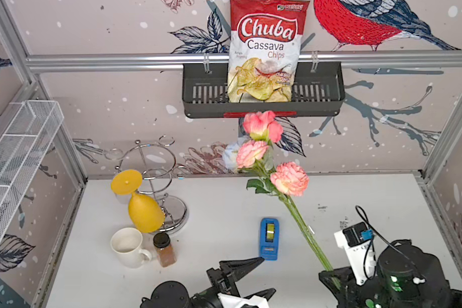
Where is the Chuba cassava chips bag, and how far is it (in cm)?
(264, 54), 86.3 cm
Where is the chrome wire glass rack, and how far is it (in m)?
(154, 158), 1.225 m
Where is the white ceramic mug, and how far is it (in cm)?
(127, 243), 99.1 cm
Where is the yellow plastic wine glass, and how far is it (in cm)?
(145, 213), 92.1 cm
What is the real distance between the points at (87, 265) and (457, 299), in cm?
89.0
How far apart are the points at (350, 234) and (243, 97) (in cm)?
47.6
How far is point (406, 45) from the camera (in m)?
0.949
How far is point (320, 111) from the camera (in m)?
0.937
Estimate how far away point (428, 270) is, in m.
0.455
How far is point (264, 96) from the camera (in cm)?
88.1
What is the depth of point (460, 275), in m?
1.003
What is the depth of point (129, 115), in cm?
110.4
